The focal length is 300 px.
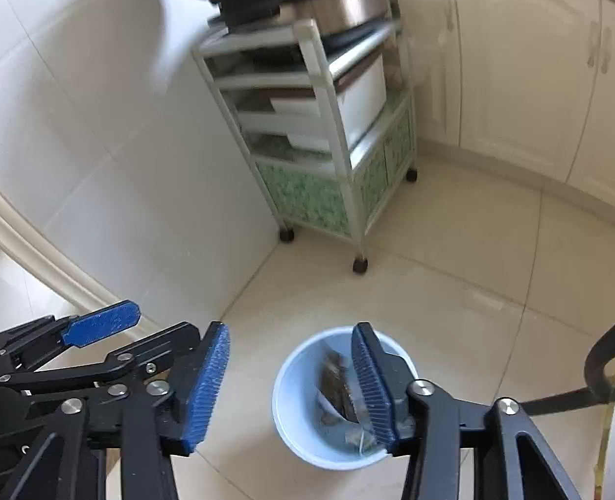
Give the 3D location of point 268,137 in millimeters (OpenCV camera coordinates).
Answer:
(-97, -288, 734)

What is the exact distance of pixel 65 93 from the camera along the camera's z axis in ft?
1.17

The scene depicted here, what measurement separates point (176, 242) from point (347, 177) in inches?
17.25

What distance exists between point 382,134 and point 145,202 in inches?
22.66

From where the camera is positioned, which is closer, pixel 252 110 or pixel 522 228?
pixel 252 110

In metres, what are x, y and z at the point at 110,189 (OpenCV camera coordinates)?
(-0.400, -0.126, 0.514)

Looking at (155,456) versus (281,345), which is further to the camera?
(281,345)

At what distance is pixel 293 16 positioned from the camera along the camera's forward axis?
391 millimetres

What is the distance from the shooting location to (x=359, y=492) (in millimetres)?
517

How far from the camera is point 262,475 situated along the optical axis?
59.5cm

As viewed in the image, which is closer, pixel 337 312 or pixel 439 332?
pixel 439 332

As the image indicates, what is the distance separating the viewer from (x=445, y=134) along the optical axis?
2.934ft

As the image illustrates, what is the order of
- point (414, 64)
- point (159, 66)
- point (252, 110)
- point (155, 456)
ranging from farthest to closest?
point (414, 64) → point (252, 110) → point (159, 66) → point (155, 456)

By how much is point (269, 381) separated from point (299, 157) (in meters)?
0.58

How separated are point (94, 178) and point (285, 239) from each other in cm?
64.3

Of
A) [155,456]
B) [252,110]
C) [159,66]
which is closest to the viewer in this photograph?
[155,456]

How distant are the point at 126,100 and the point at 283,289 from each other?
2.216 ft

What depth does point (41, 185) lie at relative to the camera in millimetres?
387

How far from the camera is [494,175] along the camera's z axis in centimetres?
88.4

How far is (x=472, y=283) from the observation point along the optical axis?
731 mm

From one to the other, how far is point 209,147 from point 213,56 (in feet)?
0.74

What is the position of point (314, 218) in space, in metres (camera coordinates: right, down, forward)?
(0.019, -0.089, 0.841)

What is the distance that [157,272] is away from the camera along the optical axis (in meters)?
0.68
